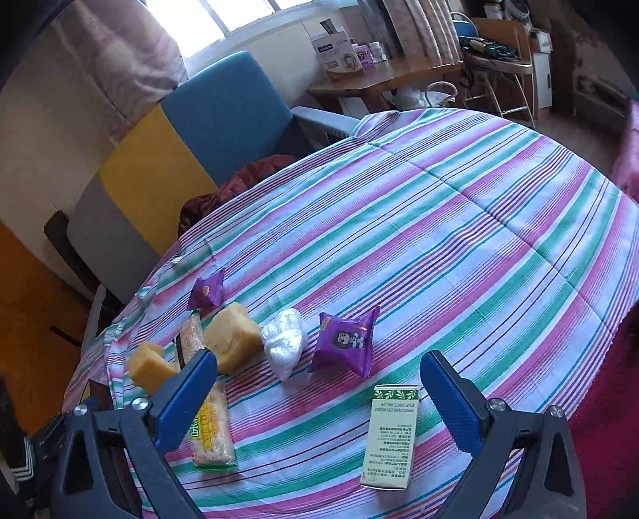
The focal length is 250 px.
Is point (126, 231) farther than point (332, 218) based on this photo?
Yes

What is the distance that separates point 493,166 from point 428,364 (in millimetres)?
305

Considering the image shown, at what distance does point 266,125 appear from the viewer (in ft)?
2.397

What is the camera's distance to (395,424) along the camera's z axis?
0.416 ft

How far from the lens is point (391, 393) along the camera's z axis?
141 mm

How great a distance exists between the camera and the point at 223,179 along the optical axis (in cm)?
79.1

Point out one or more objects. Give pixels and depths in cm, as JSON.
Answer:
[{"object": "purple packet", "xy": [346, 343], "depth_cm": 17.9}, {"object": "green-and-white box", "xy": [391, 435], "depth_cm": 12.4}, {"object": "rice-cracker bar", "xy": [210, 427], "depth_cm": 19.0}, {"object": "wooden desk", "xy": [383, 76], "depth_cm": 60.1}, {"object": "striped cloth", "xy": [459, 224], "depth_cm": 22.5}]

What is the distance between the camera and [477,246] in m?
0.201

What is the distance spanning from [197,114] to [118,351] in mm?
774

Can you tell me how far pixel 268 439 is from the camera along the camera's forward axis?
0.604 feet

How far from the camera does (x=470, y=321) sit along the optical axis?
171 millimetres

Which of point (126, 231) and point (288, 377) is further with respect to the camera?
point (126, 231)

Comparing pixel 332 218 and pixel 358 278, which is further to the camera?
pixel 332 218

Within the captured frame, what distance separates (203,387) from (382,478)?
0.386 feet

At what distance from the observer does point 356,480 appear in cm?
13.7

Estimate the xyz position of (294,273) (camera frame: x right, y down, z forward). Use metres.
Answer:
(-0.027, -0.006, 0.285)

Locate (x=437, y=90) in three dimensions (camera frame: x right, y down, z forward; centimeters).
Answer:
(45.4, -71.2, 64.1)

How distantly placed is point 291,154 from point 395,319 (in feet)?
2.613
